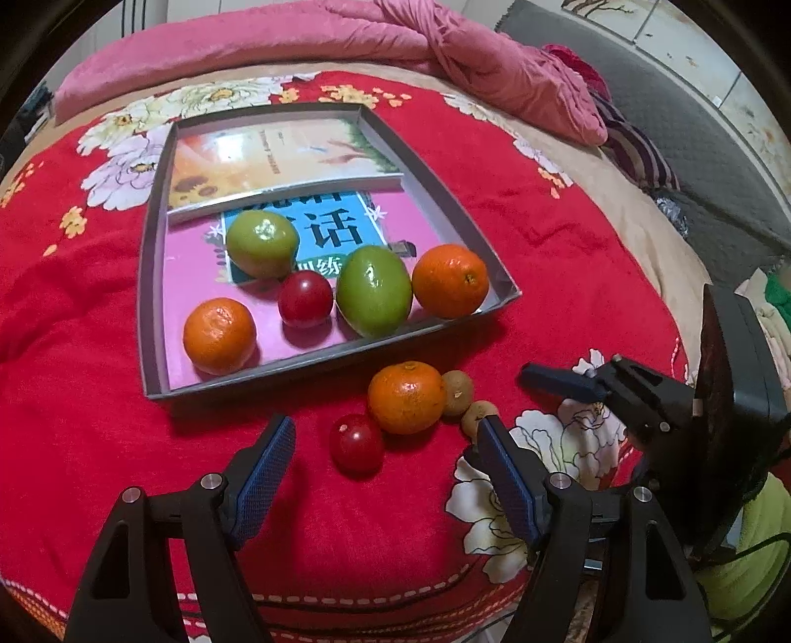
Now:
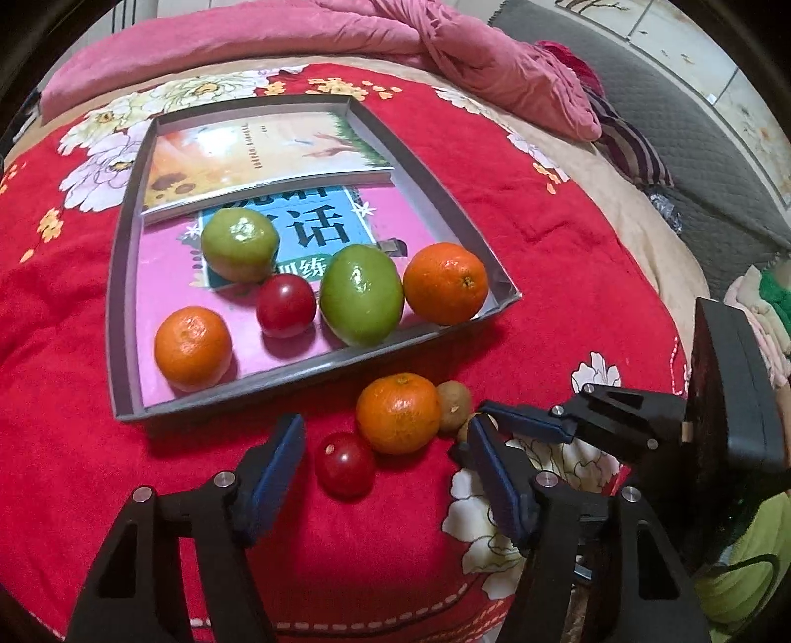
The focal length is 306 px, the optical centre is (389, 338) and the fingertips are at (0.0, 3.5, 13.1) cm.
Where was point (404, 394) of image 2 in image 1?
[410, 378]
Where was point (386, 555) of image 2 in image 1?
[391, 535]
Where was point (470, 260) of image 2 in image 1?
[472, 259]
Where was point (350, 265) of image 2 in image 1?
[364, 264]
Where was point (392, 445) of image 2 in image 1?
[399, 424]
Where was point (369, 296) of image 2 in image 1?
[381, 291]
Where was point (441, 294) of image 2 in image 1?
[445, 289]
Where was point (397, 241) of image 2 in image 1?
[406, 243]
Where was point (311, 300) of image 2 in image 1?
[329, 295]
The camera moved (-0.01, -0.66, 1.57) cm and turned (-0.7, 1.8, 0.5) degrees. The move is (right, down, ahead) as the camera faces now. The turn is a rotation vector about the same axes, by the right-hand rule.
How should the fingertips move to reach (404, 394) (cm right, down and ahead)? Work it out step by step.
Same point in image 1: (410, 378)
Lens distortion: small
With the camera's turn undone = (410, 378) rotated by (0.7, -1.8, -0.5) degrees = (401, 374)
Parallax in y = 374 − 394 = -20 px
Pixels from centre = 374 − 338 = 36 px
Depth = (focal length × move down − pixels from centre × move ahead) ÷ parallax = (306 × (-0.66) − 36 × 1.57) ÷ (-20) = (-201.96 − 56.52) ÷ (-20) = -258.48 ÷ (-20) = 12.9 cm
Right of the camera = (x − centre x) × depth ÷ focal length = (404 − 389) × 12.9 ÷ 306 = 0.6 cm
Down from the camera = (y − centre y) × depth ÷ focal length = (394 − 338) × 12.9 ÷ 306 = 2.4 cm
Offset = (right, down, depth) − fingertips = (0.6, 2.4, 12.9) − (0.0, 3.5, 13.1) = (0.6, -1.1, -0.2) cm
Would closing now pinch that exact spot? maybe
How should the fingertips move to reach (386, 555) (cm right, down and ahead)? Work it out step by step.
Same point in image 1: (391, 535)
Lens distortion: too large to triangulate
Estimated depth ≈ 12.3 cm
Right of the camera ≈ -0.2 cm
Down from the camera ≈ 10.7 cm
Offset = (right, down, depth) − fingertips = (-0.2, 10.7, 12.3) − (0.0, 3.5, 13.1) = (-0.2, 7.2, -0.8) cm
Would closing now pinch that exact spot? no
